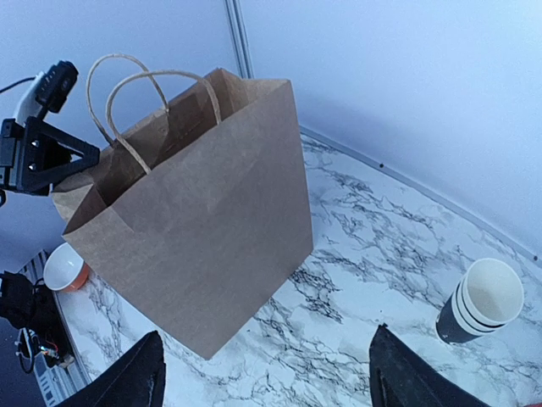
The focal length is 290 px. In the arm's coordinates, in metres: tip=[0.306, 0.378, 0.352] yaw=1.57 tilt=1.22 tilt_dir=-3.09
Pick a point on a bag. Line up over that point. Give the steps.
Bag: at (189, 216)
Where the gripper would land: (301, 405)
Gap right in the picture: about -0.080 m
Gap up in the picture: about 0.142 m
Picture right, in the arm's axes = (cos(yaw), sin(yaw)) = (cos(1.57), sin(1.57)) = (0.001, 1.000)
Picture up, in the arm's axes = (-sin(yaw), cos(yaw)) = (-1.000, 0.001)
Move = gap right * picture right + gap up * picture up = -0.080 * (0.001, 1.000) + 0.142 * (-1.000, 0.001) = (-0.142, -0.080) m
New position = tip + move = (0.306, 0.378) + (-0.142, -0.080) = (0.164, 0.298) m
Length of the move = sqrt((-0.142)^2 + (-0.080)^2) = 0.163 m
Lined up before moving (within 0.02 m)? 0.163 >= 0.02, so no
